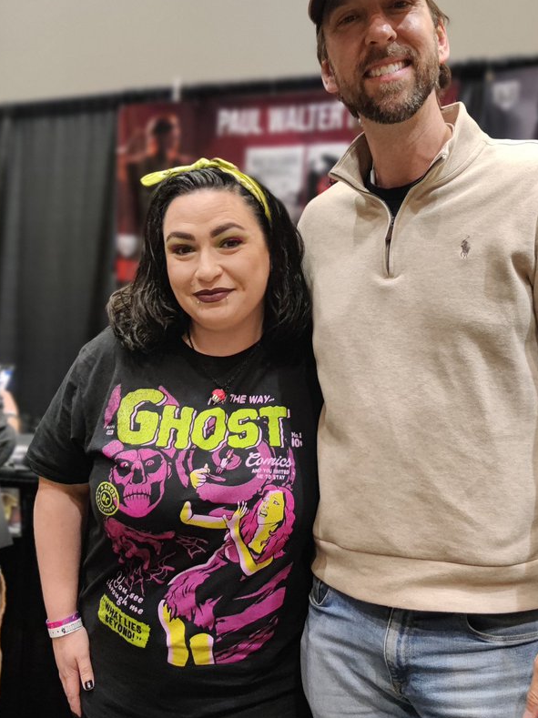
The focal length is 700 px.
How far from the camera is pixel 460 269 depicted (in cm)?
91

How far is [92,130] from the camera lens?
3.72 metres

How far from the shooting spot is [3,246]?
12.9 feet

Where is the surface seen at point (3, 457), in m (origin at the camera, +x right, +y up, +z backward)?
(-0.50, -0.19, -1.37)

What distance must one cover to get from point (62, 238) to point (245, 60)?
1.33 metres

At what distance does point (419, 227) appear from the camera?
94 cm

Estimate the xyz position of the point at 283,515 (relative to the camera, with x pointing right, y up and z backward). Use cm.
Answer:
(2, -23, -103)

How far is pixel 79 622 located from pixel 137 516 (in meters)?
0.26

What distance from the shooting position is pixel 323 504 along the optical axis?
101 cm

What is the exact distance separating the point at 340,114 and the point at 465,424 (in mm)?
2501

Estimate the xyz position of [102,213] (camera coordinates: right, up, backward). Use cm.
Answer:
(-86, 76, -372)

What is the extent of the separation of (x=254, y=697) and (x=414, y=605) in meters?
0.33

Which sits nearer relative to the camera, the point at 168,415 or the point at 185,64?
the point at 168,415

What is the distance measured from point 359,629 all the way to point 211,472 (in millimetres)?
302

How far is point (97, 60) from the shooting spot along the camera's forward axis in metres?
3.81

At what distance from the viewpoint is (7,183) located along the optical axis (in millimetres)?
3910

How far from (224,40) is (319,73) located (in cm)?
59

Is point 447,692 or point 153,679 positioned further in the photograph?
point 153,679

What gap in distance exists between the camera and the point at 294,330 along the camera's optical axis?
3.59ft

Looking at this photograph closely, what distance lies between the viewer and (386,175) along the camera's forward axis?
1.03 meters

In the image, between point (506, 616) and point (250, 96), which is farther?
point (250, 96)

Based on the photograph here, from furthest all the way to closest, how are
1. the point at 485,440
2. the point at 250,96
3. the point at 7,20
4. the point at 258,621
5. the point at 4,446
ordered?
the point at 7,20 > the point at 250,96 > the point at 4,446 > the point at 258,621 > the point at 485,440

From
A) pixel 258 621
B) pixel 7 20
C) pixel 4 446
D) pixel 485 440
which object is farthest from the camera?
pixel 7 20
